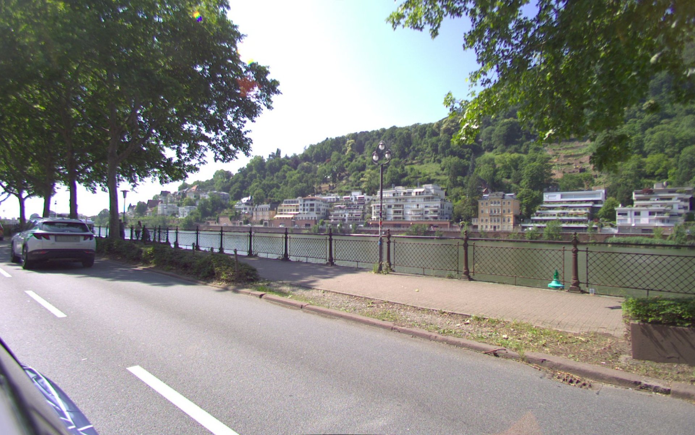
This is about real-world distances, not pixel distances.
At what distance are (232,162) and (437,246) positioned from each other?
2010 centimetres

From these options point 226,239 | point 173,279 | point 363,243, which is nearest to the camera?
point 173,279

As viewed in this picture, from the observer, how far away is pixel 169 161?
32.6 metres

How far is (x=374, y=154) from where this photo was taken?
436 inches

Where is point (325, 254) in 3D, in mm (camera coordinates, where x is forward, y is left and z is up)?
(13051, 604, -1346)

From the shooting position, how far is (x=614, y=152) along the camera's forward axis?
701 centimetres

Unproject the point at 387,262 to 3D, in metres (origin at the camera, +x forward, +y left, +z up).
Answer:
(11.18, -1.42, -1.40)

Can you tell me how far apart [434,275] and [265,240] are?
785 cm

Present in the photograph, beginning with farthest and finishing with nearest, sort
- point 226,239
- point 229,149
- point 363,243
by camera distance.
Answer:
1. point 229,149
2. point 226,239
3. point 363,243

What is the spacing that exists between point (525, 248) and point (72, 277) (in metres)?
12.1

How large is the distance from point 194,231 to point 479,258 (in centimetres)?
1542

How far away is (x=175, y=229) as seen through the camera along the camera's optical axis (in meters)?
21.1

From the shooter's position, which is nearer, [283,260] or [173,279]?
[173,279]

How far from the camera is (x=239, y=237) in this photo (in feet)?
55.1

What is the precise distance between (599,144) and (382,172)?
5405 millimetres

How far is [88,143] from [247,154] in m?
18.8

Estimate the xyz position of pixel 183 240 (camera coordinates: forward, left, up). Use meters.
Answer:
(20.64, 9.07, -1.37)

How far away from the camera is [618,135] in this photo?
7.38 m

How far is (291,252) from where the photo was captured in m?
14.5

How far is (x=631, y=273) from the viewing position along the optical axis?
732 cm

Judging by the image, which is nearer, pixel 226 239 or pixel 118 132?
pixel 226 239

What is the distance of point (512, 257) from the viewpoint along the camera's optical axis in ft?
29.2

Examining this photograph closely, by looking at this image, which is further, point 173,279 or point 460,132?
point 173,279
